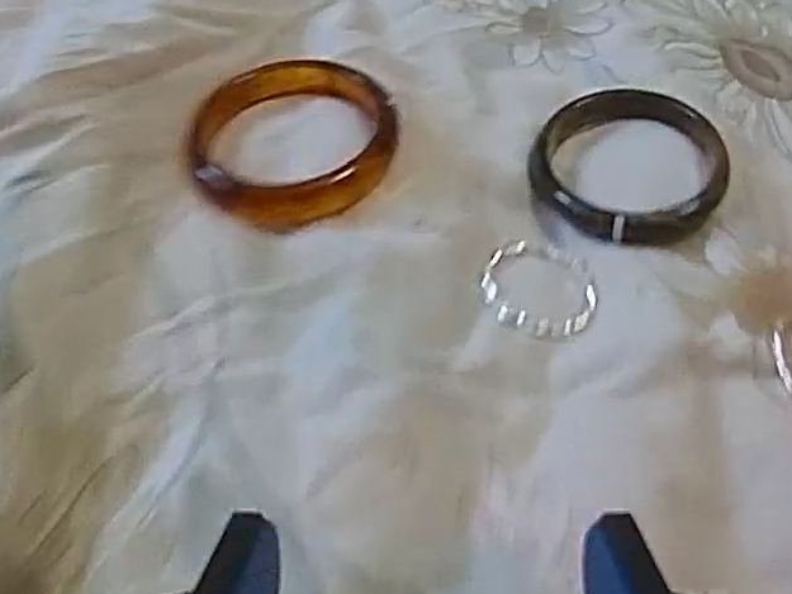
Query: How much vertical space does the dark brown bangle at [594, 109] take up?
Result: 0.017 m
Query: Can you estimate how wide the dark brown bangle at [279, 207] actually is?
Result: 0.075 m
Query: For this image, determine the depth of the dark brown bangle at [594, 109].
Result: 0.301 m
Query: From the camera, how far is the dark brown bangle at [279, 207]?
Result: 0.250 m
